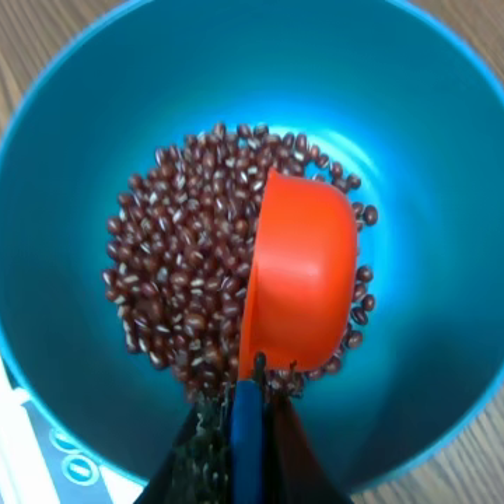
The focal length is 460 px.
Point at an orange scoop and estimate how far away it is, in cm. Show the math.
Position in the image: (307, 235)
Edges: (287, 369), (317, 182)
Apparent size = √((317 − 287)² + (369 − 182)²) = 189 px
Physical size ≈ 5.5 cm
Distance = focal length × physical size / apparent size = 460 × 5.5 / 189 = 13.4 cm
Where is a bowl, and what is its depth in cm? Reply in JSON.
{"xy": [347, 70], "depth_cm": 17.7}
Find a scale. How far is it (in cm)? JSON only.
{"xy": [45, 471], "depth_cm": 19.9}
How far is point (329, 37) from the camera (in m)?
0.168
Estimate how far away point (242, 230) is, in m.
0.183
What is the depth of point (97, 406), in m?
0.139
